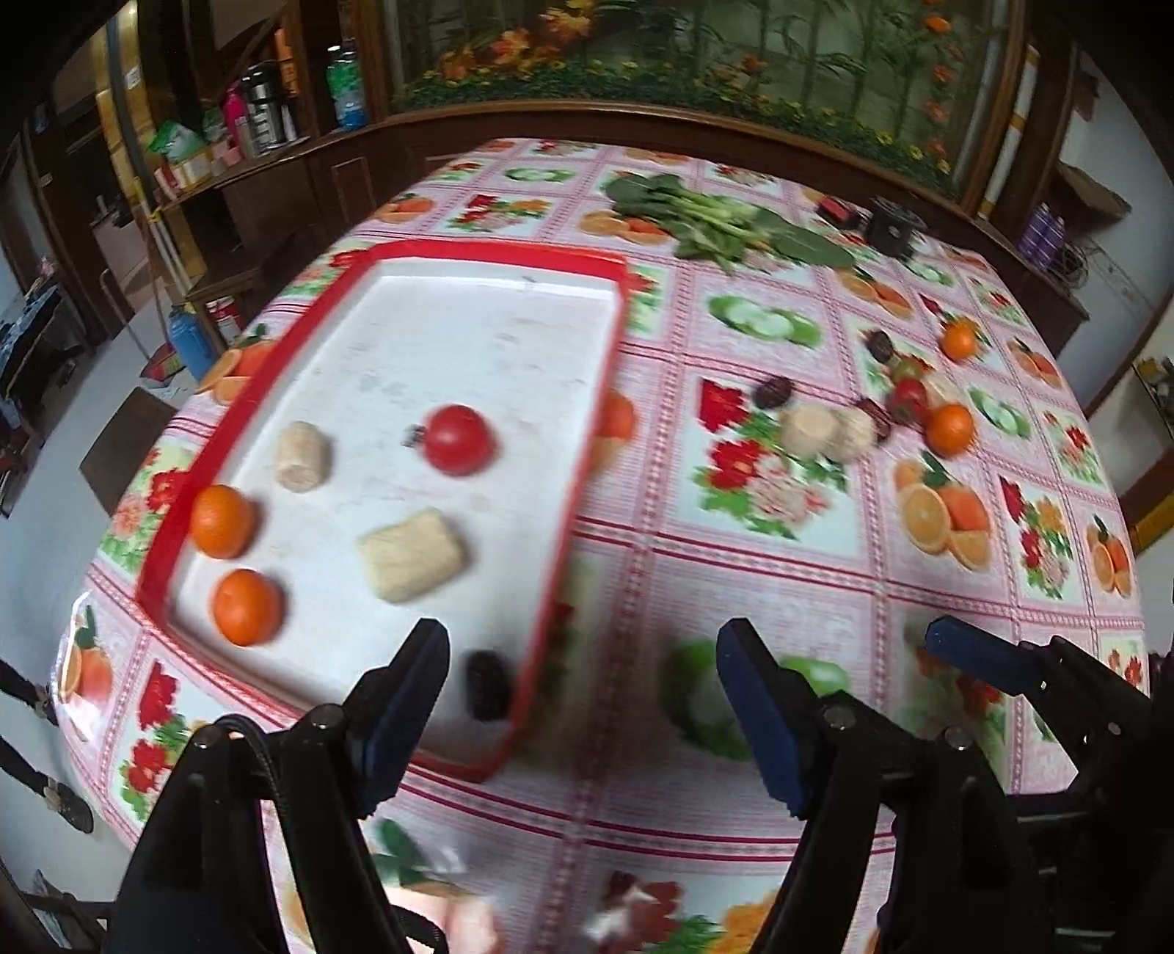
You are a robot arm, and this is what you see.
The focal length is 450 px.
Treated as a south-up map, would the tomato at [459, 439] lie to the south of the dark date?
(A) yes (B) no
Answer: A
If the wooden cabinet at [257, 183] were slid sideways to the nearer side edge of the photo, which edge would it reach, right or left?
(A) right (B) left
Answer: B
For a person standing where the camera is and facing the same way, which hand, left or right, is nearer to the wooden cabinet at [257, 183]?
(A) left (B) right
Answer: A
